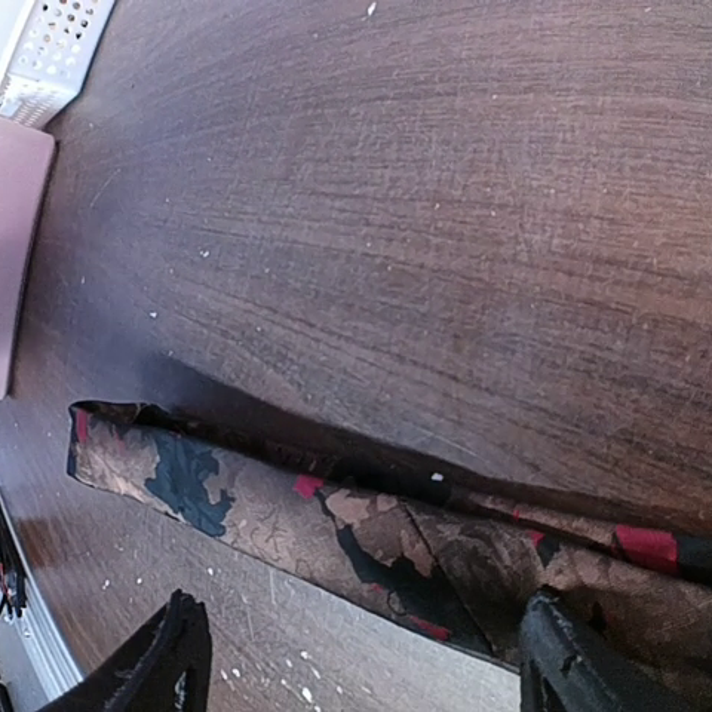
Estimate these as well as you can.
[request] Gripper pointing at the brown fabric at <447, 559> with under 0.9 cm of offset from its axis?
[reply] no
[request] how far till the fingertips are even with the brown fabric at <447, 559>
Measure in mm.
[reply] 10 mm in the pointing direction.
